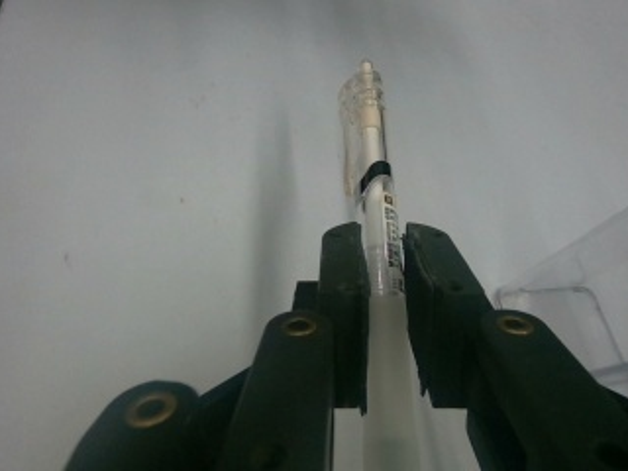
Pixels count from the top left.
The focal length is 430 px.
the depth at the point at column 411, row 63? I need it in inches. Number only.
9.7
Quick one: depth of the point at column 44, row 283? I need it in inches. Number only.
5.5
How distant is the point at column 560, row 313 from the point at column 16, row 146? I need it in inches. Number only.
8.1
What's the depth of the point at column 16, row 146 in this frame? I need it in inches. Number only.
6.4
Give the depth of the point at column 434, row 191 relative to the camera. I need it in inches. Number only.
7.9
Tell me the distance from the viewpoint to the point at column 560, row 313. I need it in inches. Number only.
5.8
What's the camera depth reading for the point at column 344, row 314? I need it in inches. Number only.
2.9
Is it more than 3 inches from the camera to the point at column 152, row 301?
yes
